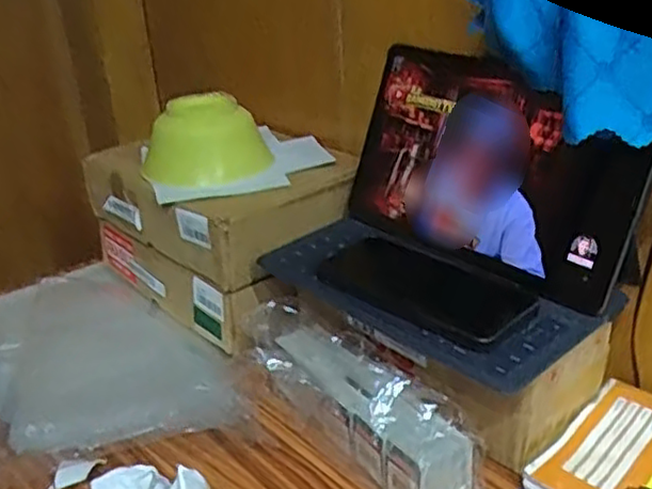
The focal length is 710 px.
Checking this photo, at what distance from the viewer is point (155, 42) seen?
1065mm

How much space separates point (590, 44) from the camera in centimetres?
40.0

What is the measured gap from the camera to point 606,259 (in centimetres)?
53.0

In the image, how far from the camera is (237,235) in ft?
2.062

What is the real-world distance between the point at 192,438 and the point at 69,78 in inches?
31.30

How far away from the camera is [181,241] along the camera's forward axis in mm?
688

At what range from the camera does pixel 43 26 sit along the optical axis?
1.109 meters

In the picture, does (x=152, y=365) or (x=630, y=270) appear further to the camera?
(x=152, y=365)

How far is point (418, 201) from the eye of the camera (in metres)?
0.643

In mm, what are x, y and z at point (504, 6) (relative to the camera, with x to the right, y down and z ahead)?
(109, -145, 435)

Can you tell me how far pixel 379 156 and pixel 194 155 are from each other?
18.9 cm

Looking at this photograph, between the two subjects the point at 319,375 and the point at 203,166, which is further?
the point at 203,166

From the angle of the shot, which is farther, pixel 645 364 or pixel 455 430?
pixel 645 364

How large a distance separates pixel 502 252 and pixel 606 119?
0.198 meters

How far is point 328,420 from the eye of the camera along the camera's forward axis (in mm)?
581

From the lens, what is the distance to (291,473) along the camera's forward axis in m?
0.552

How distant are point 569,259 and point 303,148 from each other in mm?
329

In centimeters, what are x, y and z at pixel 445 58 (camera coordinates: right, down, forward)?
(10.6, -16.5, 63.2)

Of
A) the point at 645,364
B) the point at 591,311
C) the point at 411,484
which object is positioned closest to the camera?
the point at 411,484

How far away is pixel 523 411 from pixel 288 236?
0.880 feet

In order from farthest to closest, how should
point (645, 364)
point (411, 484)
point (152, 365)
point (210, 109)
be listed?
point (210, 109) → point (152, 365) → point (645, 364) → point (411, 484)

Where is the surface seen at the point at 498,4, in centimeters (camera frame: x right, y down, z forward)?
(10.6, -14.7, 43.8)

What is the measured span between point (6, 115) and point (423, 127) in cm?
78.0
